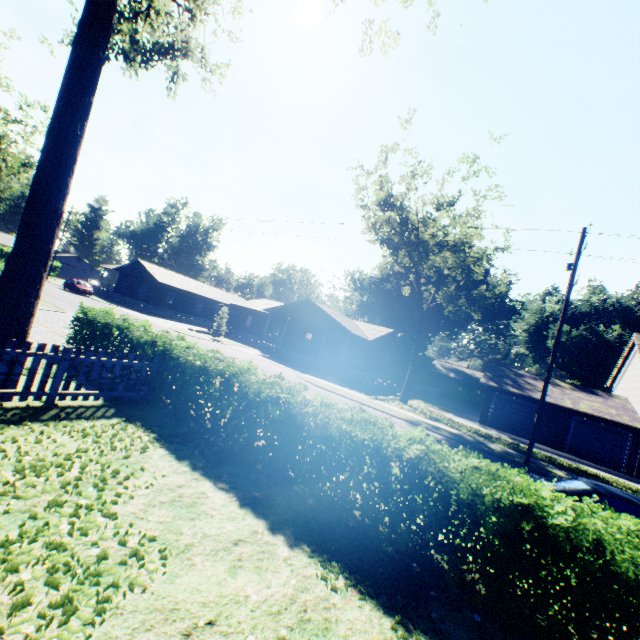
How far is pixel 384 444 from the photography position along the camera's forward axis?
17.9ft

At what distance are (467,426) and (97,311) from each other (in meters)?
23.5

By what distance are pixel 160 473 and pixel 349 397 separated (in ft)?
50.2

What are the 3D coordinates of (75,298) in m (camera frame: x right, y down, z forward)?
(-24.90, -2.19, 32.59)

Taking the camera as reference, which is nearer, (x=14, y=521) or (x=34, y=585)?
(x=34, y=585)

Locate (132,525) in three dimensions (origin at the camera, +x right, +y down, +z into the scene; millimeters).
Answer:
(-2385, 2614, 4070)

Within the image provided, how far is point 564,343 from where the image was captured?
53781mm

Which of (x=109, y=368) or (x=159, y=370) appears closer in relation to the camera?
(x=109, y=368)

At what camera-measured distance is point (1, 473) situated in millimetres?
4285

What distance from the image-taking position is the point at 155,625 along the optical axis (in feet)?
9.70

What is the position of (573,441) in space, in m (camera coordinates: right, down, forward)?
(19.46, 9.33, 24.56)

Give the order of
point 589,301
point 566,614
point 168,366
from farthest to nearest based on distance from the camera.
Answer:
point 589,301, point 168,366, point 566,614

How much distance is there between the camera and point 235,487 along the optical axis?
5742 mm

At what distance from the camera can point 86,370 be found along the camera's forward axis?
24.0 ft

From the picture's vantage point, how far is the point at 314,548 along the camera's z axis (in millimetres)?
4633

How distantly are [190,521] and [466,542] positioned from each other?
154 inches

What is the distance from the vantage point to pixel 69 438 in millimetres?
5734

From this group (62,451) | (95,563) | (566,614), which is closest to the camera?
(95,563)

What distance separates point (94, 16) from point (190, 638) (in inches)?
398

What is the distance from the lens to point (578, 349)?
50781 mm

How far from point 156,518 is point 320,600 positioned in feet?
7.83

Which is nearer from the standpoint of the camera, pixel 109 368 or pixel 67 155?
pixel 67 155

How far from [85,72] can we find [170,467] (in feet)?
25.9
